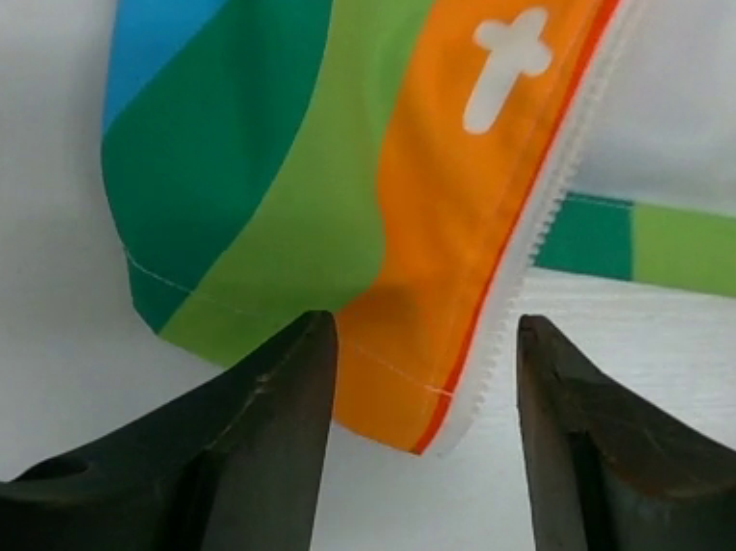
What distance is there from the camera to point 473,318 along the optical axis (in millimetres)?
189

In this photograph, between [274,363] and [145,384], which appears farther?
[145,384]

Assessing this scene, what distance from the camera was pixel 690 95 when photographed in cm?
18.5

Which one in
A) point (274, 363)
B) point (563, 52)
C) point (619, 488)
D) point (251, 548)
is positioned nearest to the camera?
point (619, 488)

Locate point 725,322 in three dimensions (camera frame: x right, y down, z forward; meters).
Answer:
(0.099, 0.013, 0.200)

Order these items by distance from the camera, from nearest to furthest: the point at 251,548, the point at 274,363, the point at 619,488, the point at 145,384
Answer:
1. the point at 619,488
2. the point at 251,548
3. the point at 274,363
4. the point at 145,384

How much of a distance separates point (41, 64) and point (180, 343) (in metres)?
0.074

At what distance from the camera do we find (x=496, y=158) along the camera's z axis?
17.0cm

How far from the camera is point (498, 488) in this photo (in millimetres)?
210

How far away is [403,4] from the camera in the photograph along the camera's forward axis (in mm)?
157

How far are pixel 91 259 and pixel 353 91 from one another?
81 mm

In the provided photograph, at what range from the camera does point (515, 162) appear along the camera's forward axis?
170 mm

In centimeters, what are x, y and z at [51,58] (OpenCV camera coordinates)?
(-7.5, -5.2, 18.6)

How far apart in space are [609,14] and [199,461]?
0.411 ft

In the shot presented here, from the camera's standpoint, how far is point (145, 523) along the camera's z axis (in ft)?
0.203

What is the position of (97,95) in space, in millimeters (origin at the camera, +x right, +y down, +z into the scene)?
(-65, -44, 187)

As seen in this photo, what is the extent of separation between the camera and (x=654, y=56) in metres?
0.183

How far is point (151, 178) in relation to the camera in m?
0.178

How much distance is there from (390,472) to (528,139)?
0.325 ft

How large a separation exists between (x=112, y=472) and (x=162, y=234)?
0.111 meters

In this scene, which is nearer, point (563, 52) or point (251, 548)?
point (251, 548)

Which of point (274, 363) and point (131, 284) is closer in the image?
point (274, 363)

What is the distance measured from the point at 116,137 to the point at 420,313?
0.269 feet
